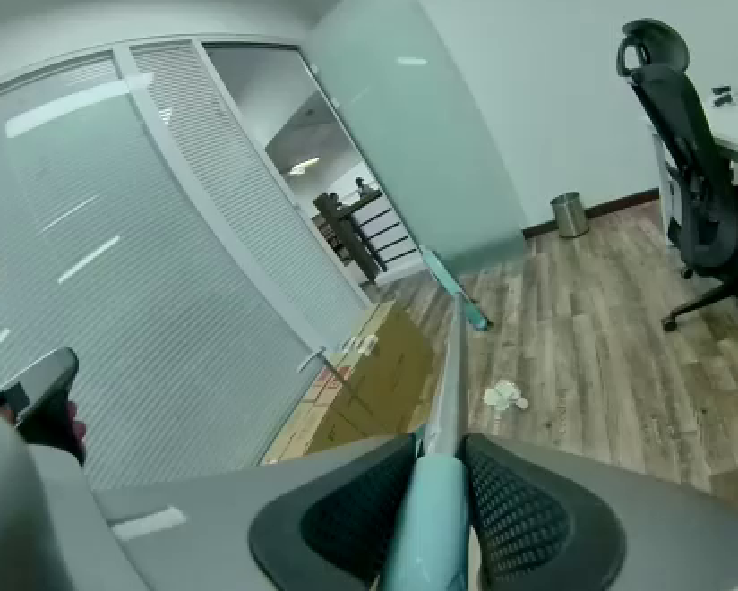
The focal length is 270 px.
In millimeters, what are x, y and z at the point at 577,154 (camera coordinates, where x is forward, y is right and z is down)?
(1452, 1449, -1070)

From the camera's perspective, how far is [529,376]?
40.70 inches

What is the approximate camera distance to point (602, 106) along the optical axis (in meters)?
1.168

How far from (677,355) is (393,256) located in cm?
284.0

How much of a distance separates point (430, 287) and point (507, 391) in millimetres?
1507

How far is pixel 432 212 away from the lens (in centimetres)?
210.9

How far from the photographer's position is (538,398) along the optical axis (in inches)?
36.11

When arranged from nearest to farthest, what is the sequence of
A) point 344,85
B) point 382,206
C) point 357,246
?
point 344,85
point 382,206
point 357,246

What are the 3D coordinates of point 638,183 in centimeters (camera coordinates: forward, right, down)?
(127.9, 192.4, -88.7)

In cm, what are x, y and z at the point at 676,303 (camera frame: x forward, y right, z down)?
(71.1, 134.7, 2.5)

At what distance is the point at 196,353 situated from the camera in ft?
3.302

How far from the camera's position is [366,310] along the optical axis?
161.5cm

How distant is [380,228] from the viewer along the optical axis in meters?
3.040

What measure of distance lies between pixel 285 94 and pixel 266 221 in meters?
2.049

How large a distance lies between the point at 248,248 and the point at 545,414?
4.896ft

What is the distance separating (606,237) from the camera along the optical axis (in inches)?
54.43

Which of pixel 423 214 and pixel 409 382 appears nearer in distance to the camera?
pixel 409 382

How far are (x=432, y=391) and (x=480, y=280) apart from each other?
1049 mm

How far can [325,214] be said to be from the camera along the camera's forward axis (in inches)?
125.70

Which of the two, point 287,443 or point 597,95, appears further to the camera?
point 597,95

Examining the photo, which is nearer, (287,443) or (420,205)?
(287,443)

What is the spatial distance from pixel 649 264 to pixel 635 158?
93.6 centimetres

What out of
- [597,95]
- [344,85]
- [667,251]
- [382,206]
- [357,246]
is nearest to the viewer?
[667,251]
